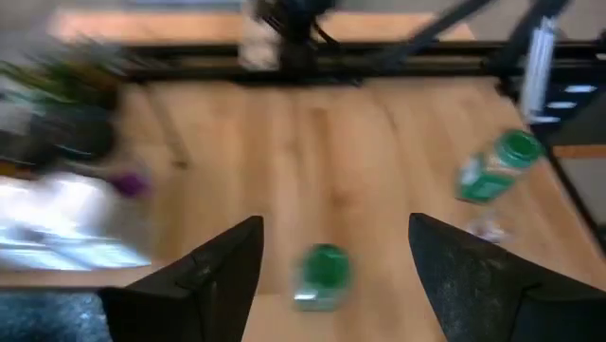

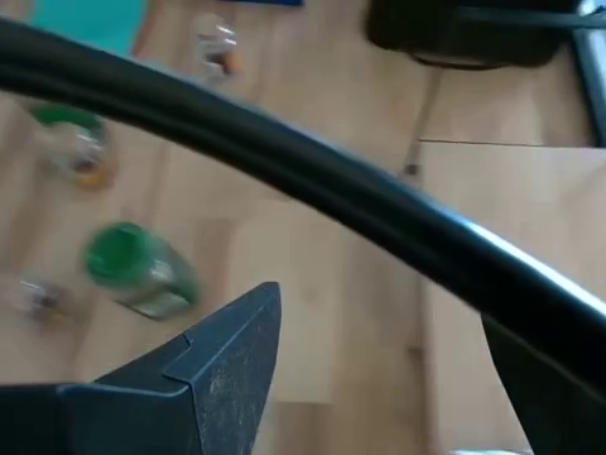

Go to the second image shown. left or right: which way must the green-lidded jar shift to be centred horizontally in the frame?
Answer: right
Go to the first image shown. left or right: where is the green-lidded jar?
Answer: right
